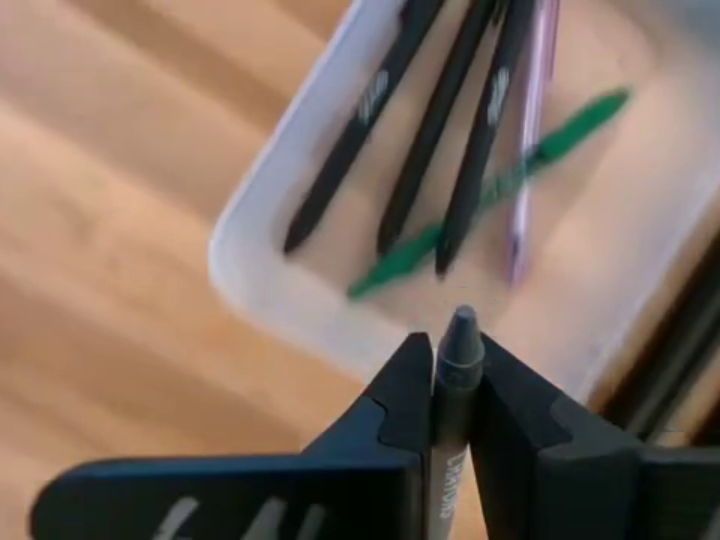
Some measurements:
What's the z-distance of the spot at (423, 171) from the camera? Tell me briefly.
The depth of the spot at (423, 171) is 202 millimeters.
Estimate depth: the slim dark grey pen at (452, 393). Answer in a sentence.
The scene depth at the slim dark grey pen at (452, 393) is 81 millimeters.
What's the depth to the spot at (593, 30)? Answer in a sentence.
The camera is separated from the spot at (593, 30) by 200 millimeters.
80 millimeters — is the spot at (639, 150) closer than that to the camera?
No
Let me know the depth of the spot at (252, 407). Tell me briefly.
The scene depth at the spot at (252, 407) is 215 millimeters.
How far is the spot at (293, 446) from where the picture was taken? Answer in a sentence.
In this image, the depth of the spot at (293, 446) is roughly 219 millimeters.
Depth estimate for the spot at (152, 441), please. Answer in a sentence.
In camera coordinates, the spot at (152, 441) has a depth of 214 millimeters.
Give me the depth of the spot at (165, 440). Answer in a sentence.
The image puts the spot at (165, 440) at a depth of 214 millimeters.
